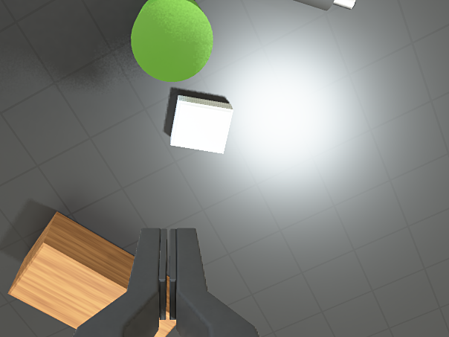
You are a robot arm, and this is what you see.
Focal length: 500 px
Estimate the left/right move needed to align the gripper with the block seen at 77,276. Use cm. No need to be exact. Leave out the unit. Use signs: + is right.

-5

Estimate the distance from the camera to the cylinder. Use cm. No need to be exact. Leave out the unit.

19

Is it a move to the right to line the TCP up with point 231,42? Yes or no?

yes

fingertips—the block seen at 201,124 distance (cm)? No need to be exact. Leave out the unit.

10

